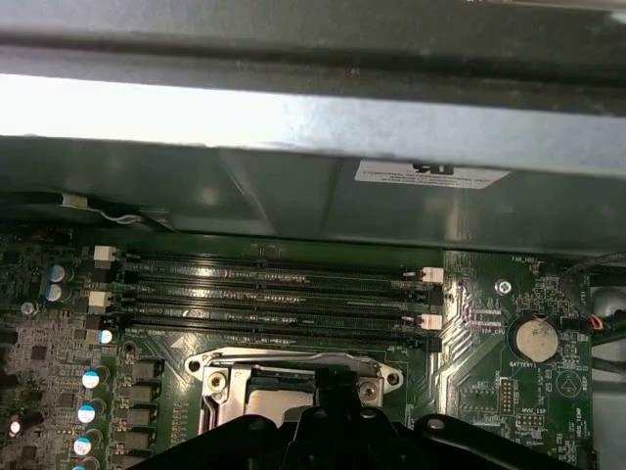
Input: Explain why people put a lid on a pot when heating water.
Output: A lid traps heat and steam, so the water boils faster.
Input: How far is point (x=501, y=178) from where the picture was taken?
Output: 8.2 cm.
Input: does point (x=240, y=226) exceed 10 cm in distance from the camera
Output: Yes.
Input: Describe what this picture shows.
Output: A dark gripper reaches over a green computer motherboard with memory slots and a processor socket inside a metal case.
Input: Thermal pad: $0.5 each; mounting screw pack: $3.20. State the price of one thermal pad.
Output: $0.5 each
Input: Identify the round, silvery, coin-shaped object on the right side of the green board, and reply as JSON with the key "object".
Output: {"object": "coin cell battery"}
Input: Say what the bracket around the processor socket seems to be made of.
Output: It seems to be made of metal.
